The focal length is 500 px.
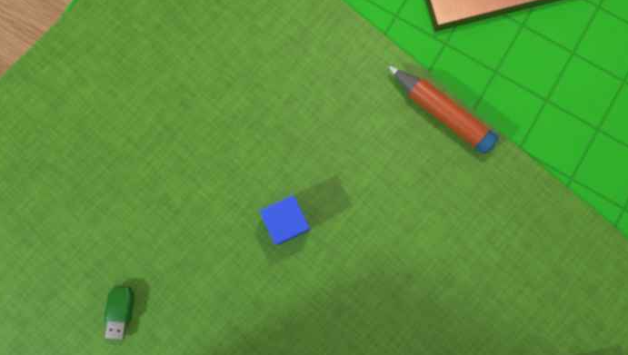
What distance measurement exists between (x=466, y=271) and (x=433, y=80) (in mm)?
142

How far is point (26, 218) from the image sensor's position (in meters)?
0.368

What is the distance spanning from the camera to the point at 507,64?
37.5cm

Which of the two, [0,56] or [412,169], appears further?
[0,56]

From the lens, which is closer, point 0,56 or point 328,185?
point 328,185

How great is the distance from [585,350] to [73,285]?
1.184 ft

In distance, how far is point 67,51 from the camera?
15.20 inches

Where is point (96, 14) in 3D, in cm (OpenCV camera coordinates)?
(-16.4, -12.3, 39.0)

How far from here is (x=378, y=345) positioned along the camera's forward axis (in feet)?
1.136

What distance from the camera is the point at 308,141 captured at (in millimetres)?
370

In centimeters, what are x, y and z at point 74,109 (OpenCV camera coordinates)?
(-17.6, -5.0, 37.9)

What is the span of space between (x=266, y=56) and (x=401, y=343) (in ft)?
0.753

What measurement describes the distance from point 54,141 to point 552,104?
1.206 ft

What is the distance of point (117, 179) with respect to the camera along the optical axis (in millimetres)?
370

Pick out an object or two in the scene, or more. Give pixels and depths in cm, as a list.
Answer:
- marker [447,111]: 35.3 cm
- cube [284,220]: 33.7 cm
- USB stick [118,311]: 34.6 cm

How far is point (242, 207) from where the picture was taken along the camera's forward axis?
1.194 feet

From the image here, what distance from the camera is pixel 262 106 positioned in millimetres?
375
